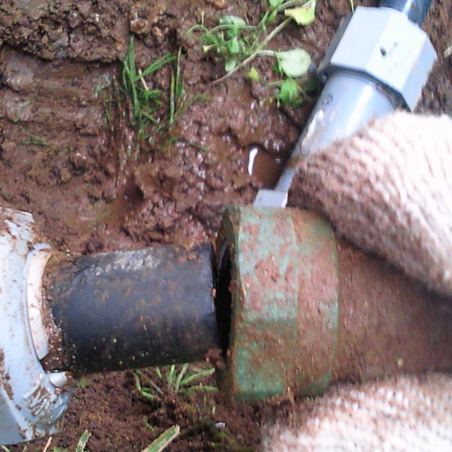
object width the grey plastic fitting seen at x=360, y=83 - 1.7 inches
width of the white plastic hex nut seen at x=382, y=51 in scene - 1.7 inches
closer one (the grey plastic fitting seen at x=360, y=83, the rusty metal pipe fitting seen at x=329, y=313) - the rusty metal pipe fitting
distant one of the black pipe seen at x=134, y=308, the white plastic hex nut seen at x=382, y=51 - the white plastic hex nut
